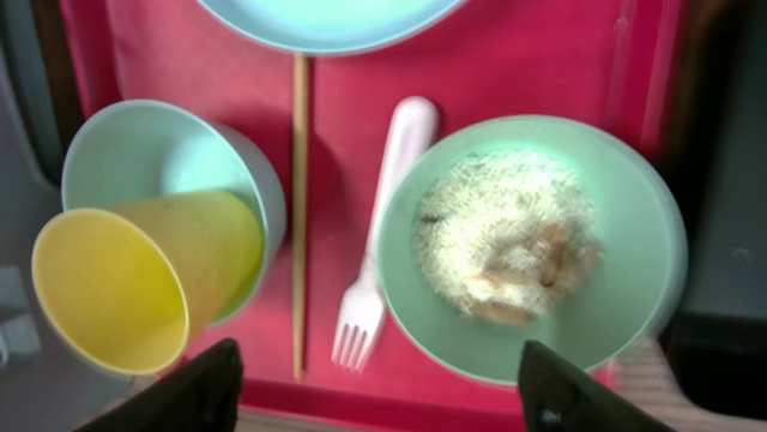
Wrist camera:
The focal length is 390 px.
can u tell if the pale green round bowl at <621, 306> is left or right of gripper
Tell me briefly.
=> Right, judging by the image.
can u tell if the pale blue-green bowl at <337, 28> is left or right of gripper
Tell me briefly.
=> Left, judging by the image.
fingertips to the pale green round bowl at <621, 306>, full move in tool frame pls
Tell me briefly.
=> Shift 10.6 cm right, 3.6 cm down and 6.7 cm forward.
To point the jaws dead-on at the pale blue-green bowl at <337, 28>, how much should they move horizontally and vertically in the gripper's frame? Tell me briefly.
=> Move the gripper 2.2 cm left and 7.6 cm up.
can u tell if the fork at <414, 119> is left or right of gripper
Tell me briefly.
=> Right, judging by the image.
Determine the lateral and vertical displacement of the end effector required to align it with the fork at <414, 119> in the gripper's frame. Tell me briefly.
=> You'd move 1.6 cm right and 3.4 cm up.
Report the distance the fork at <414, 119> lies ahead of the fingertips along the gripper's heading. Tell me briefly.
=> 12.5 cm from the fingertips.
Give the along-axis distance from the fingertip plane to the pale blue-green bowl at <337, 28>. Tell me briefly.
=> 13.7 cm more.
